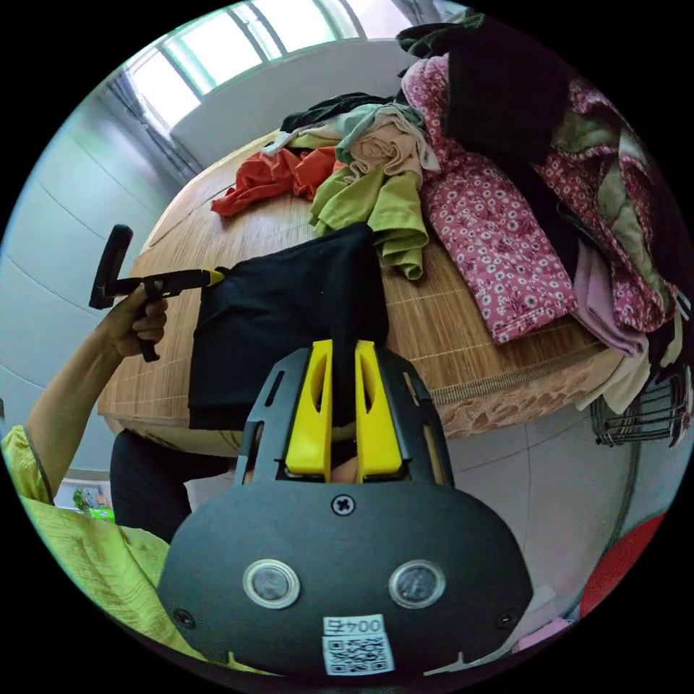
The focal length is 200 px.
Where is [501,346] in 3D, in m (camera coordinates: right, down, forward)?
(0.240, -0.008, 0.262)

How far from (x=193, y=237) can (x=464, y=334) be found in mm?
1084

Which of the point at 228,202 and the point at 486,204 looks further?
the point at 228,202

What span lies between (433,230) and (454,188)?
0.347 ft

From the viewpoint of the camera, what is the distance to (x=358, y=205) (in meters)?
0.36

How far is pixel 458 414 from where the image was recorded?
0.924 ft

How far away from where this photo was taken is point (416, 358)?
29.3 centimetres

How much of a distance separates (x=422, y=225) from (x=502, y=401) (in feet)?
1.07

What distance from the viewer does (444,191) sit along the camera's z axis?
0.31m

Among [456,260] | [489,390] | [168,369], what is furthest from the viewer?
[168,369]

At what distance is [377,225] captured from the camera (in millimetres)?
329

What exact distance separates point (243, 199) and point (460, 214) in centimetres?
72.3

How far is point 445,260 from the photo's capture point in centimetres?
33.5

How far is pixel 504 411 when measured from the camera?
10.93 inches

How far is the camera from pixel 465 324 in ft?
0.95

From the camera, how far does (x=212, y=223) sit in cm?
64.9

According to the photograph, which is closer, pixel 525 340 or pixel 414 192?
pixel 525 340

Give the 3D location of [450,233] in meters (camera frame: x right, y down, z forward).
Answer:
(0.185, -0.215, 0.302)

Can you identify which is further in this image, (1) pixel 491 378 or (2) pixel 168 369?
(2) pixel 168 369

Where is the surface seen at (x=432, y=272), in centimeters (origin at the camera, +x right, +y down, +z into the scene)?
(15.5, -14.4, 33.4)

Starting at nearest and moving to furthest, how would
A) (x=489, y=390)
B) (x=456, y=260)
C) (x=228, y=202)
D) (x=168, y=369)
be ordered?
(x=489, y=390), (x=456, y=260), (x=168, y=369), (x=228, y=202)

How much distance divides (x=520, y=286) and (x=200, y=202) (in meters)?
1.56

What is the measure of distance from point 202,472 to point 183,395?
2.496 ft
